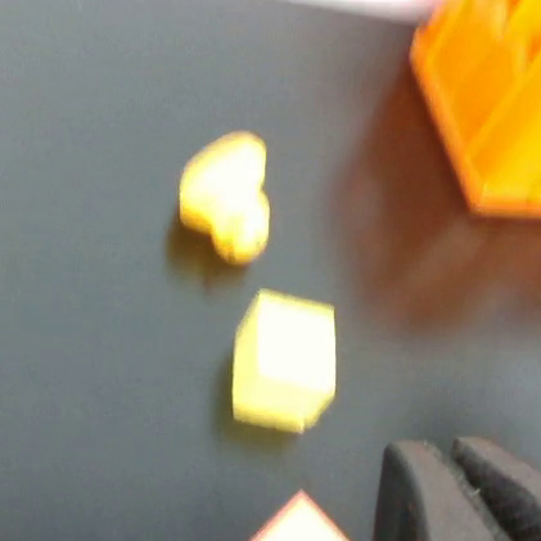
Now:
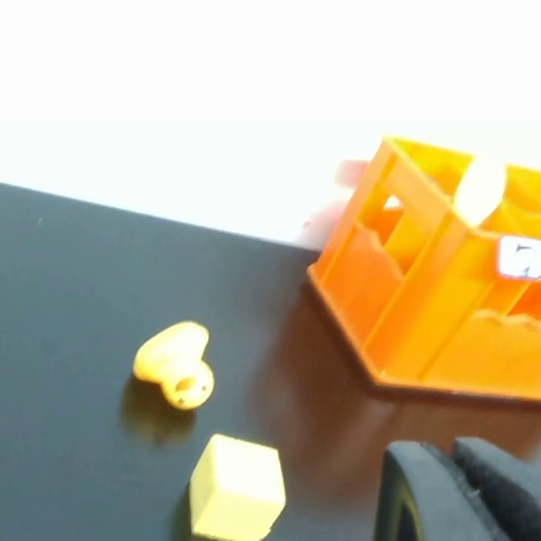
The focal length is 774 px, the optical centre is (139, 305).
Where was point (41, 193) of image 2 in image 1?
out of view
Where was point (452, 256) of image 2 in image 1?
out of view
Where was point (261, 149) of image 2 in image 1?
out of view
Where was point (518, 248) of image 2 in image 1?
out of view
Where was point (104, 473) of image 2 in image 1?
[137, 335]
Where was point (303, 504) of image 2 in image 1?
[364, 363]
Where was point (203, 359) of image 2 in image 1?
[262, 188]
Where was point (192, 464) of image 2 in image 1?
[238, 320]
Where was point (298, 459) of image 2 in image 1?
[364, 309]
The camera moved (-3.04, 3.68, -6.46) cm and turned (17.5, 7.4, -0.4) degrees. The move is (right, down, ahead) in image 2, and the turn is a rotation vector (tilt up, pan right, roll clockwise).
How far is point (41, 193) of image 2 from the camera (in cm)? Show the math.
Match in image 1: out of view, so can't triangulate
Estimated depth ≈ 64.8 cm
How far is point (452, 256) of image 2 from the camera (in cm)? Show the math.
Match in image 1: out of view, so can't triangulate
Estimated depth ≈ 49.4 cm
